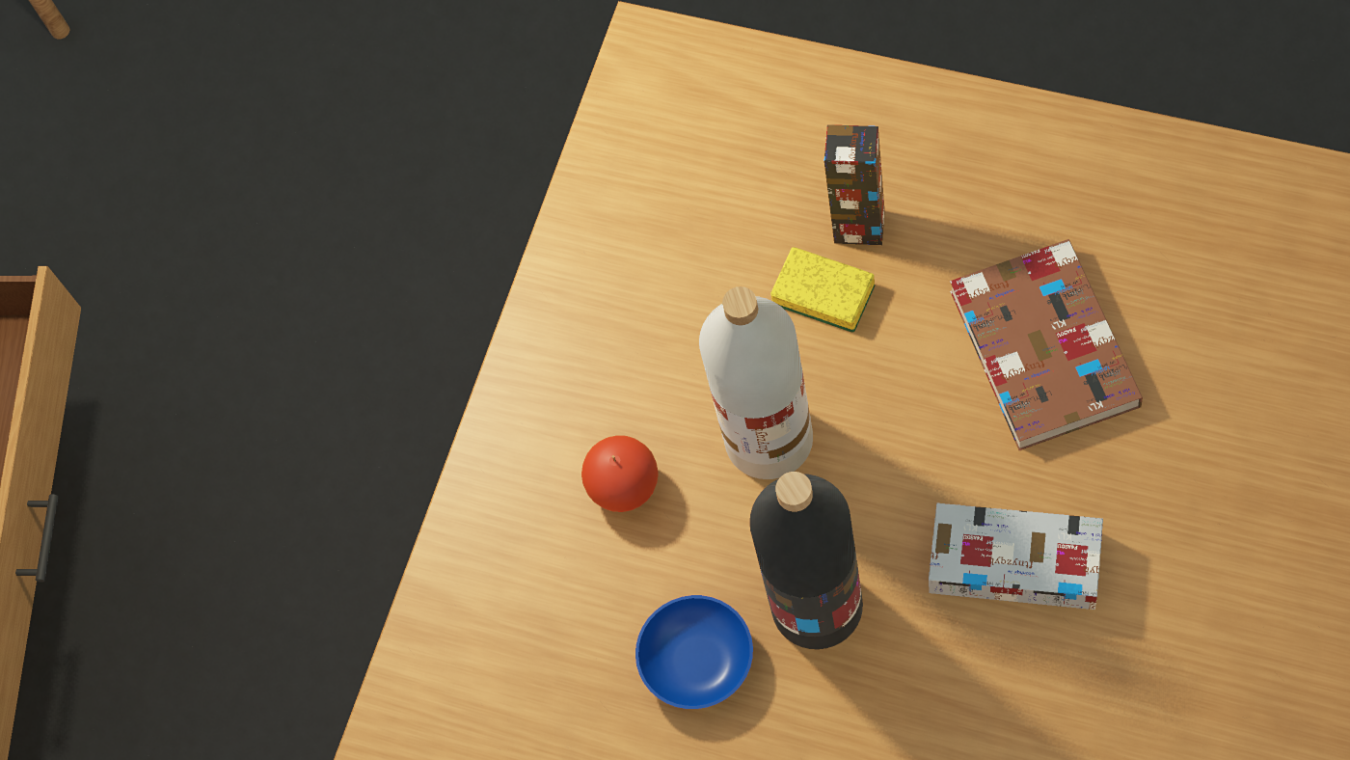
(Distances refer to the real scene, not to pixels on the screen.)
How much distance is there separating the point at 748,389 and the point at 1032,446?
1.119 ft

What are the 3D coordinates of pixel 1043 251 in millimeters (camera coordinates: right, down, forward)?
(369, -129, 2338)

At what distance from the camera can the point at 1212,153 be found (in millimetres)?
2387

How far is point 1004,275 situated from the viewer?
2.333 metres

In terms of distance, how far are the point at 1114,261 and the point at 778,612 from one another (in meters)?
0.515

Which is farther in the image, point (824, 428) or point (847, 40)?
point (847, 40)

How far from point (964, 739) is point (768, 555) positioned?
0.999 ft

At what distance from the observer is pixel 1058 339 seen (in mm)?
2298

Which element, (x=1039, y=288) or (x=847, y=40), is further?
(x=847, y=40)

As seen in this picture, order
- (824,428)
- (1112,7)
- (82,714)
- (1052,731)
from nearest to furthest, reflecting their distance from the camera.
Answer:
(1052,731) → (824,428) → (82,714) → (1112,7)

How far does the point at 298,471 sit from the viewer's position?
10.275 feet

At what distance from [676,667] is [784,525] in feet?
0.985

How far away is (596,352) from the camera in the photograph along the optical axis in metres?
2.379

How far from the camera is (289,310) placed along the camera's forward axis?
3233mm

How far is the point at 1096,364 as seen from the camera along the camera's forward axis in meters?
2.283

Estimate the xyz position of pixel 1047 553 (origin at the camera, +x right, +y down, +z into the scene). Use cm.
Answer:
(34.9, 16.2, 219.4)

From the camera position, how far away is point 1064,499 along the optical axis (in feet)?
7.403
